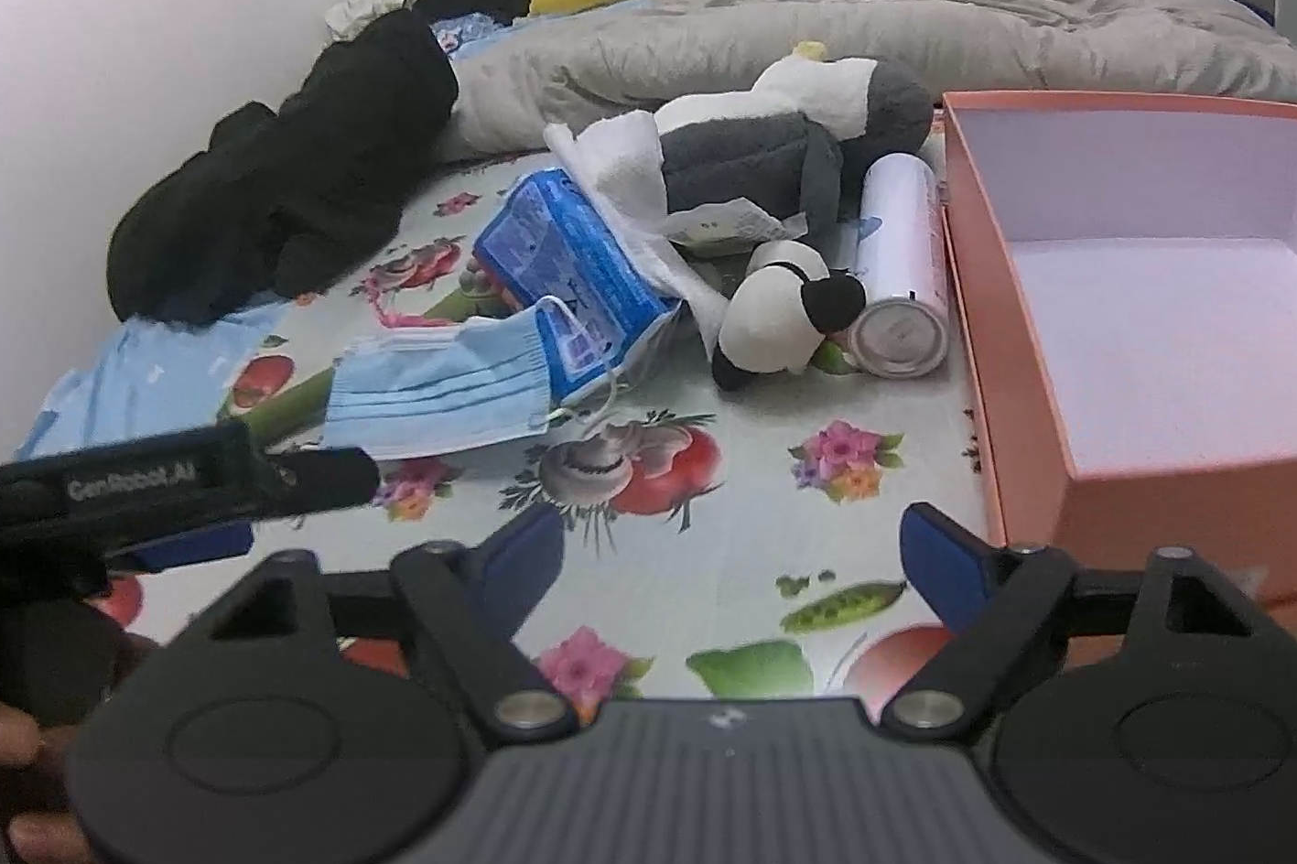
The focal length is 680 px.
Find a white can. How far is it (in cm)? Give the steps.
Pixel: (901, 336)
Edge pixels: (854, 265), (945, 265)
Apparent size = 945 − 854 = 91 px
True size ≈ 5.5 cm
Depth = focal length × true size / apparent size = 680 × 5.5 / 91 = 41.1 cm
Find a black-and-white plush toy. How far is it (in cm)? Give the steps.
Pixel: (789, 303)
Edge pixels: (730, 301), (819, 345)
Apparent size = √((819 − 730)² + (345 − 301)²) = 99 px
True size ≈ 5.5 cm
Depth = focal length × true size / apparent size = 680 × 5.5 / 99 = 37.8 cm
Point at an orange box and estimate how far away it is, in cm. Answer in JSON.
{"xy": [1205, 303], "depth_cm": 38.7}
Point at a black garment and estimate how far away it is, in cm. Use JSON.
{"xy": [296, 196], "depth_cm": 59.9}
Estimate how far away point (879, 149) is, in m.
0.512
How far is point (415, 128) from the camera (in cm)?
71.5
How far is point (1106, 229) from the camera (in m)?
0.461
